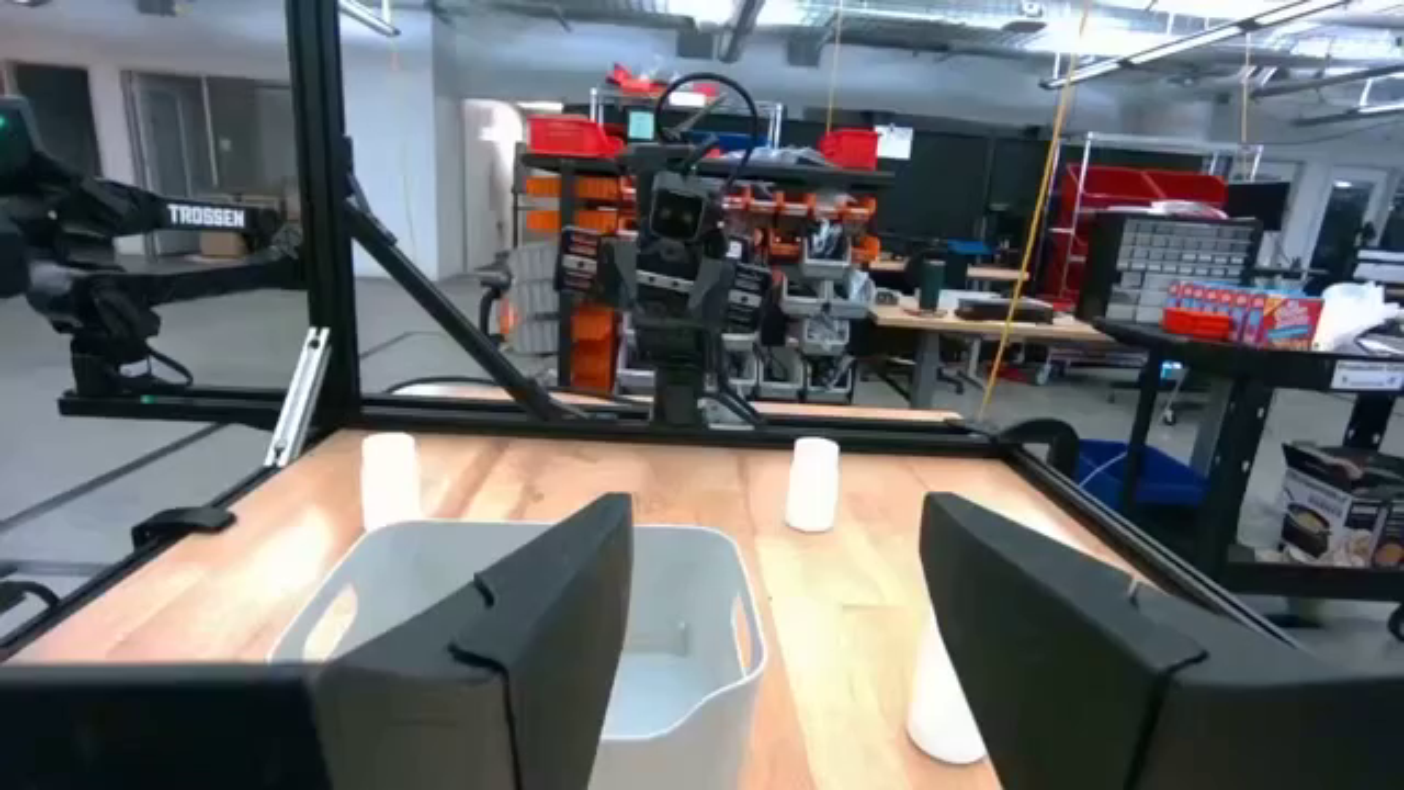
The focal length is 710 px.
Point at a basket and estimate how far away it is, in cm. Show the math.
Position in the image: (850, 143)
Edges: (819, 146), (876, 150)
Span in pixels = √((876 - 819)² + (150 - 146)²) = 57 px
Physical span ≈ 18.5 cm
Distance = focal length · physical span / span in pixels = 710 · 18.5 / 57 = 230.4 cm
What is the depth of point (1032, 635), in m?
0.076
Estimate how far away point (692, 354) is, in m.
0.750
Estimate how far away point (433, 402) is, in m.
0.802
